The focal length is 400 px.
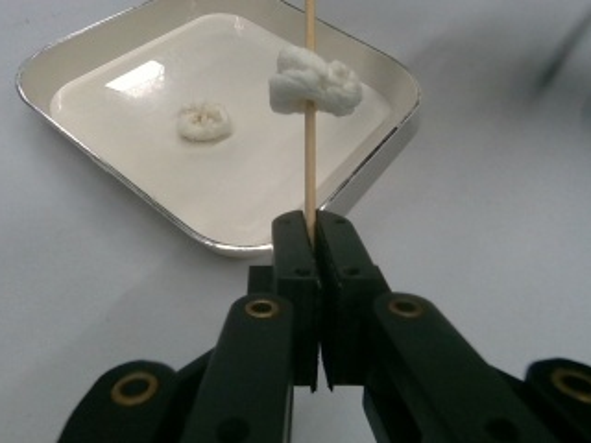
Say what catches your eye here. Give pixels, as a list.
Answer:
- thin wooden skewer [309,111]

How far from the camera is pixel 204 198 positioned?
16.6 cm

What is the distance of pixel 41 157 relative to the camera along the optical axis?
0.17 metres

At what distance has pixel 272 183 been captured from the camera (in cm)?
17.7

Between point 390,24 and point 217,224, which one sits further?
point 390,24

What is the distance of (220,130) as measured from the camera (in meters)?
0.18

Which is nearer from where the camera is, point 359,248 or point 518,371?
point 359,248

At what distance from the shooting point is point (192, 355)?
0.13m

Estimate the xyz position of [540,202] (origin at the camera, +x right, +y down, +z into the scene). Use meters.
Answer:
(0.118, -0.009, 0.202)

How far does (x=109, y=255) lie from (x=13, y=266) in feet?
0.11

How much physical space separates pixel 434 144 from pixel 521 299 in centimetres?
8.7

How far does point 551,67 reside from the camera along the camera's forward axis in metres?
0.28

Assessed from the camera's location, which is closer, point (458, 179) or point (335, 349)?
point (335, 349)

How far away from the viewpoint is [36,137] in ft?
0.56

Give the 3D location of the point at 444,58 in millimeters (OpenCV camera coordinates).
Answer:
(95, -105, 263)

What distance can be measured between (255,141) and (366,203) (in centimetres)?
5.9

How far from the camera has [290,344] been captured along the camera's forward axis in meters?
0.06

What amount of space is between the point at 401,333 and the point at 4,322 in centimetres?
13.1
